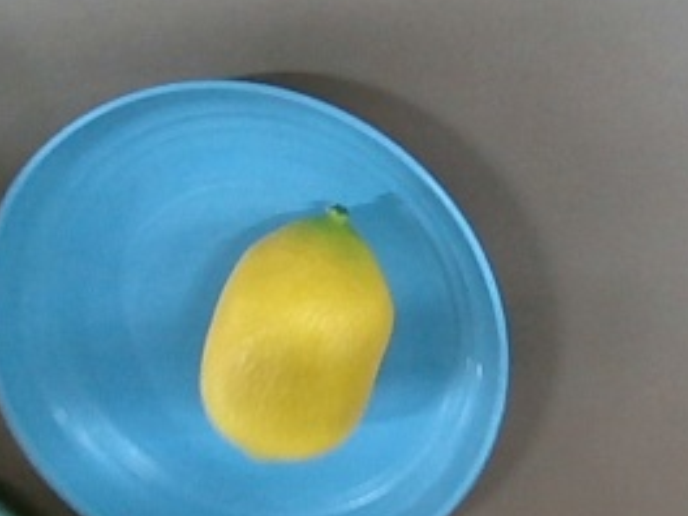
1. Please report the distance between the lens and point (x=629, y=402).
0.38 metres
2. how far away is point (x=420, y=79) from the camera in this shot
0.36 metres
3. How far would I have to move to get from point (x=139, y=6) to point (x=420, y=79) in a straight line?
0.10 metres
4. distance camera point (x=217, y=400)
0.34 metres
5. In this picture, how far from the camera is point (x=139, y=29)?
0.38 metres
